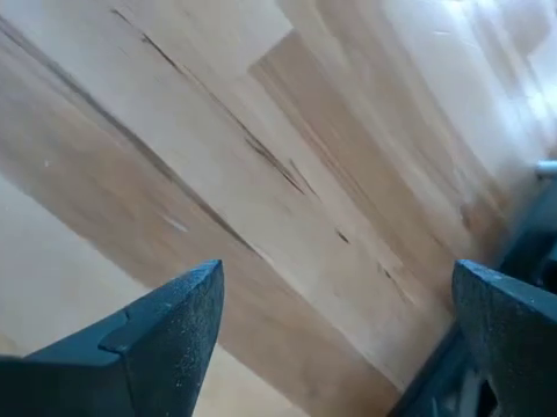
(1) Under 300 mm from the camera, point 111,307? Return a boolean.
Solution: true
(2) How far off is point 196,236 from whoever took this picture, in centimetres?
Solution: 17.4 cm or so.
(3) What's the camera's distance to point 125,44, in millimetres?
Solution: That's 155 mm.
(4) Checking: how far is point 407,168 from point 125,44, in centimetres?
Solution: approx 15.5 cm
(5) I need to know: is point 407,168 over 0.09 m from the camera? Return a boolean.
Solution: true
